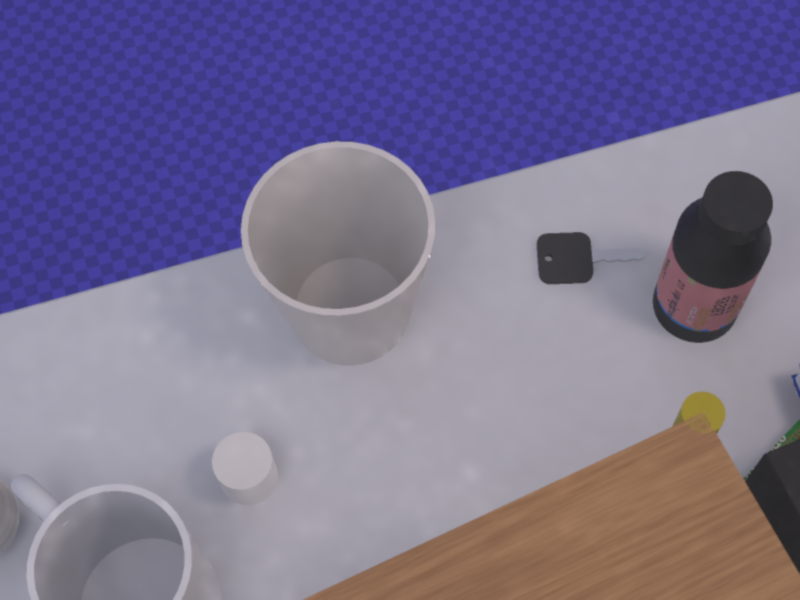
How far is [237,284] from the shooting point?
0.716 metres

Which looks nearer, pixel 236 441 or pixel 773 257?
pixel 236 441

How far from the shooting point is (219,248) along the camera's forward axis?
1424mm

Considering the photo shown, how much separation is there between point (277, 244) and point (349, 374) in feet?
0.253

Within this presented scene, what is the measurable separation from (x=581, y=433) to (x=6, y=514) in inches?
10.77

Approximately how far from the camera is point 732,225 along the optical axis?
59.9cm

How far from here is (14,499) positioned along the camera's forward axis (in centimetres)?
64.8

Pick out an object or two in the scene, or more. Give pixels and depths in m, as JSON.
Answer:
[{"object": "cup", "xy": [340, 247], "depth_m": 0.707}, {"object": "key", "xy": [575, 257], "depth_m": 0.713}]

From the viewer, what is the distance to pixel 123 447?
682 mm

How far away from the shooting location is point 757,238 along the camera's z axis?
0.614m

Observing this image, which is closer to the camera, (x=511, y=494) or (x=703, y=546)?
(x=703, y=546)

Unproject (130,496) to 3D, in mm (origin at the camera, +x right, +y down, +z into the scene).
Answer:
(-114, 83, 591)

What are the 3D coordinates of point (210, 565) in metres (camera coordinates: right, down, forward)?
(-0.087, 0.122, 0.642)

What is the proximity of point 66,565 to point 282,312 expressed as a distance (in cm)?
14.8

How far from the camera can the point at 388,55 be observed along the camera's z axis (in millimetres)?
1513

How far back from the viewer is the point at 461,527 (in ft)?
1.440

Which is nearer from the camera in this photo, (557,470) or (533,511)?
(533,511)

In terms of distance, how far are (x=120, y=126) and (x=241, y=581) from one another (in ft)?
3.011
